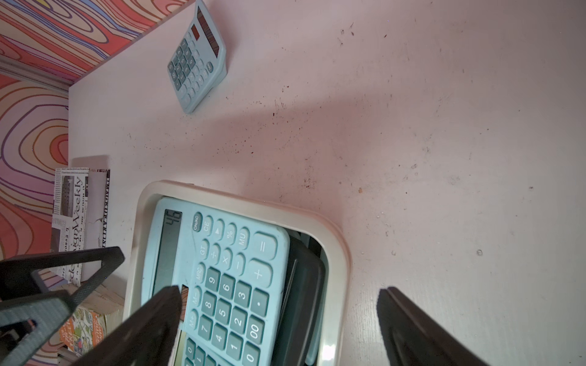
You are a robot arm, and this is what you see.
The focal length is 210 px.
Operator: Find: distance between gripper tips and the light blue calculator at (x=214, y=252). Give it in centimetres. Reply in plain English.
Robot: The gap from the gripper tips to the light blue calculator at (x=214, y=252) is around 11.9 centimetres.
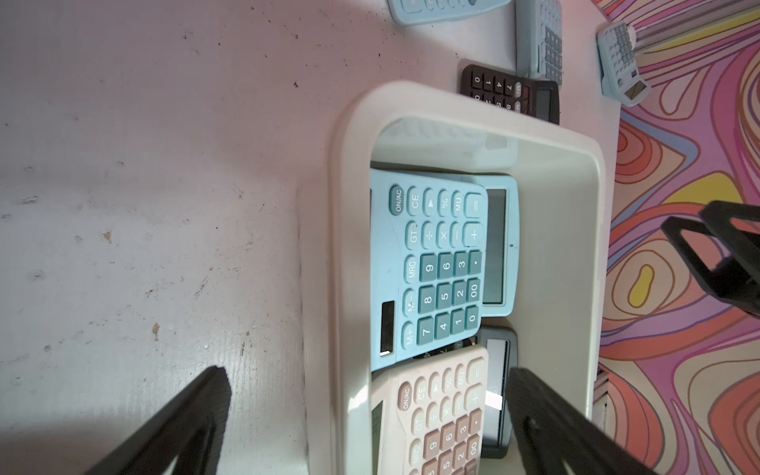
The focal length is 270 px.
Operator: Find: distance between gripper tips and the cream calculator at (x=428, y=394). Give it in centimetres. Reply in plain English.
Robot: The gap from the gripper tips to the cream calculator at (x=428, y=394) is around 12.2 centimetres.
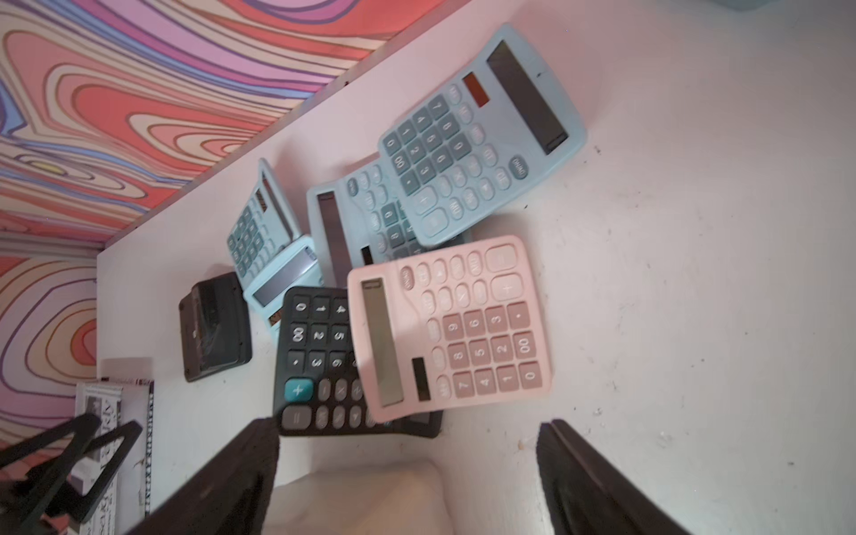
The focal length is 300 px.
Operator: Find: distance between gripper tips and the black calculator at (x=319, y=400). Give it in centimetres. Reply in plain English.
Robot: The gap from the gripper tips to the black calculator at (x=319, y=400) is around 18.9 centimetres.
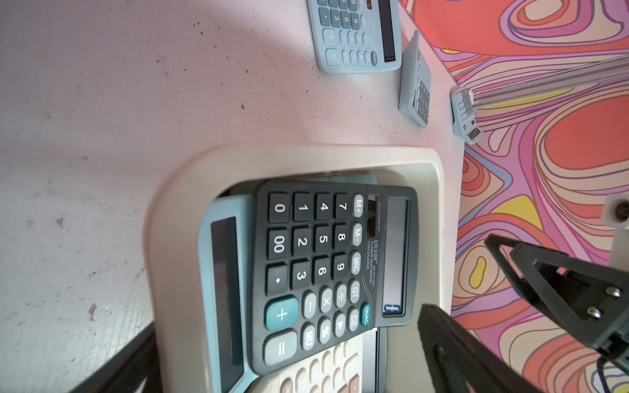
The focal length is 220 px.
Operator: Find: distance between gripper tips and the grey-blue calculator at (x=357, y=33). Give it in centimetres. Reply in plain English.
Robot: The gap from the gripper tips to the grey-blue calculator at (x=357, y=33) is around 33.2 centimetres.
